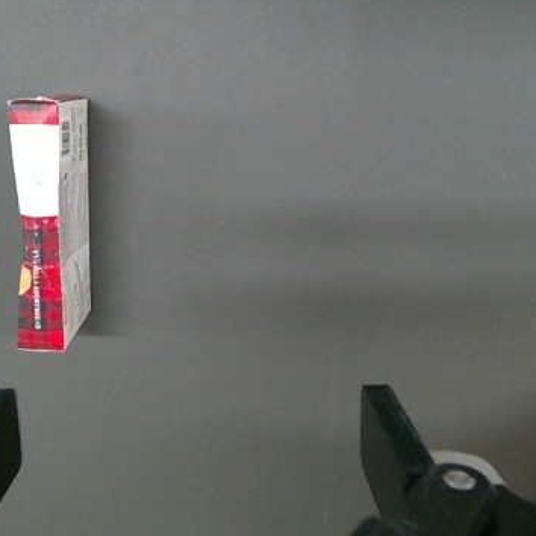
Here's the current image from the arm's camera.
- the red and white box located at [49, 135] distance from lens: 43.0 centimetres
